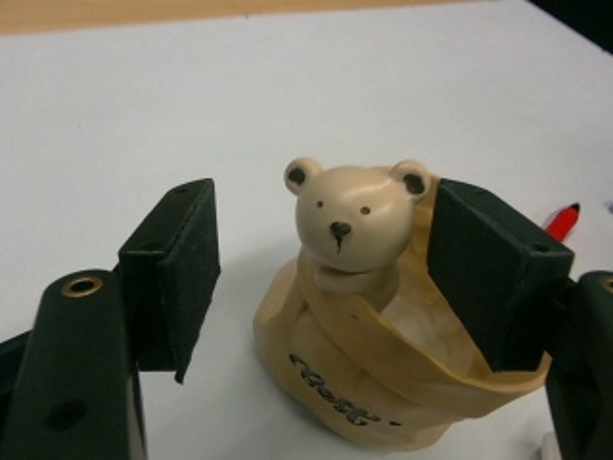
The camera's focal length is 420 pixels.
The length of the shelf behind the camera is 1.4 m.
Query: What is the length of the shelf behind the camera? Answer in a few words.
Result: 1.4 m
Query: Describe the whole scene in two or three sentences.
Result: A tan, sack-shaped container with a bear's head on it sits on a white surface, between the two dark jaws of a gripper. A red object with a dark tip lies behind it on the right. A strip of light brown shows along the top edge of the photo.
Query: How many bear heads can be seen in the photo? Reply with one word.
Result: One
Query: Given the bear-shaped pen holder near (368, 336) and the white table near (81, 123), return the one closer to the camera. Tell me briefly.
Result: The bear-shaped pen holder, I think.
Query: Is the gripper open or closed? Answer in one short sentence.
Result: The gripper is open.
